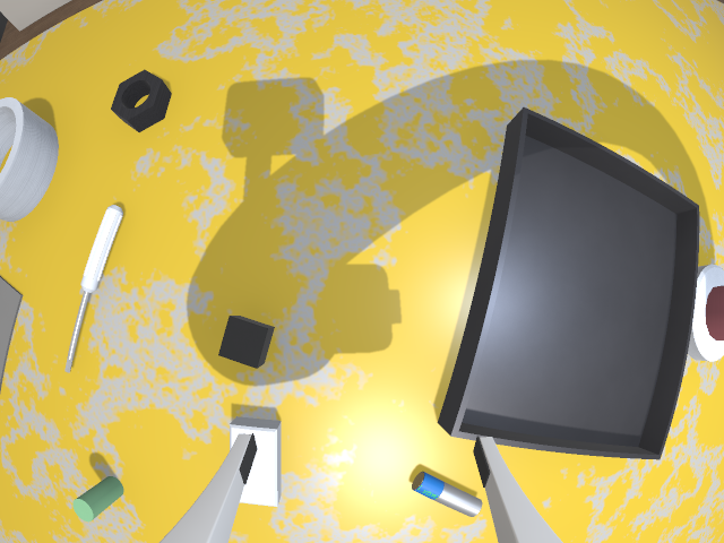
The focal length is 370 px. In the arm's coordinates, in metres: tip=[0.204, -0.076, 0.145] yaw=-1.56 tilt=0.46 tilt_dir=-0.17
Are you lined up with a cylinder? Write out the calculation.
Cylinder: pixel (97, 498)
Spot straight below the gripper: (351, 387)
Error right in the image ≈ -0.169 m
Error up in the image ≈ -0.084 m
Image right, in the arm's axes = (cos(yaw), sin(yaw)) = (cos(-1.56), sin(-1.56)) = (0.011, -1.000)
Image up, in the arm's axes = (-sin(yaw), cos(yaw)) = (1.000, 0.011)
Move = error right · image right + error up · image up = -0.169 · (0.011, -1.000) + (-0.084) · (1.000, 0.011) = (-0.086, 0.168) m
Goal = tip + move = (0.204, -0.076) + (-0.086, 0.168) = (0.118, 0.092) m
Distance to move = √((-0.086)² + 0.168²) = 0.189 m
Lined up (within 0.02 m)? 0.189 ≥ 0.02, so no
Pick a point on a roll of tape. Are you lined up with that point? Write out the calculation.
Roll of tape: pixel (25, 158)
Spot straight below the gripper: (351, 387)
Error right in the image ≈ -0.243 m
Error up in the image ≈ 0.146 m
Image right, in the arm's axes = (cos(yaw), sin(yaw)) = (cos(-1.56), sin(-1.56)) = (0.011, -1.000)
Image up, in the arm's axes = (-sin(yaw), cos(yaw)) = (1.000, 0.011)
Move = error right · image right + error up · image up = -0.243 · (0.011, -1.000) + 0.146 · (1.000, 0.011) = (0.143, 0.245) m
Goal = tip + move = (0.204, -0.076) + (0.143, 0.245) = (0.347, 0.169) m
Distance to move = √(0.143² + 0.245²) = 0.284 m
Lined up (within 0.02 m)? 0.284 ≥ 0.02, so no
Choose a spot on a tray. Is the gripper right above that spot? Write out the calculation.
Tray: pixel (577, 302)
Spot straight below the gripper: (351, 387)
Error right in the image ≈ 0.160 m
Error up in the image ≈ 0.051 m
Image right, in the arm's axes = (cos(yaw), sin(yaw)) = (cos(-1.56), sin(-1.56)) = (0.011, -1.000)
Image up, in the arm's axes = (-sin(yaw), cos(yaw)) = (1.000, 0.011)
Move = error right · image right + error up · image up = 0.160 · (0.011, -1.000) + 0.051 · (1.000, 0.011) = (0.053, -0.159) m
Goal = tip + move = (0.204, -0.076) + (0.053, -0.159) = (0.257, -0.235) m
Distance to move = √(0.053² + (-0.159)²) = 0.168 m
Lined up (within 0.02 m)? 0.168 ≥ 0.02, so no
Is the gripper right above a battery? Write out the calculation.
Battery: pixel (446, 494)
Spot straight below the gripper: (351, 387)
Error right in the image ≈ 0.059 m
Error up in the image ≈ -0.072 m
Image right, in the arm's axes = (cos(yaw), sin(yaw)) = (cos(-1.56), sin(-1.56)) = (0.011, -1.000)
Image up, in the arm's axes = (-sin(yaw), cos(yaw)) = (1.000, 0.011)
Move = error right · image right + error up · image up = 0.059 · (0.011, -1.000) + (-0.072) · (1.000, 0.011) = (-0.071, -0.060) m
Goal = tip + move = (0.204, -0.076) + (-0.071, -0.060) = (0.133, -0.136) m
Distance to move = √((-0.071)² + (-0.060)²) = 0.093 m
Lined up (within 0.02 m)? 0.093 ≥ 0.02, so no
